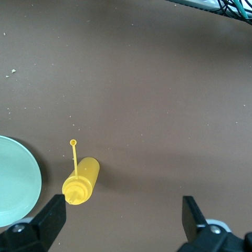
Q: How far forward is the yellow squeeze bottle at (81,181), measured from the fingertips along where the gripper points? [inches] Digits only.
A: 6.0
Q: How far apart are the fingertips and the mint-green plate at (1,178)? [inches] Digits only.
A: 15.9
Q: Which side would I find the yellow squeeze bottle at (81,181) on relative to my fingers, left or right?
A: left
